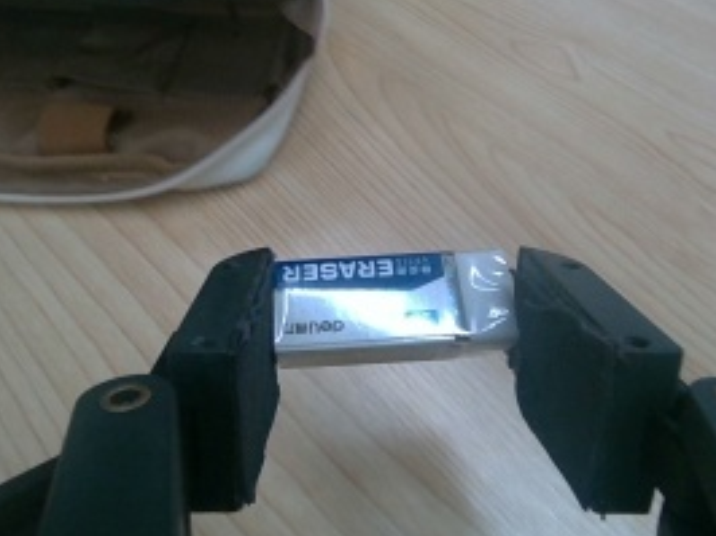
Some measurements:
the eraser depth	3.5 inches
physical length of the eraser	1.5 inches
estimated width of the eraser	0.7 inches
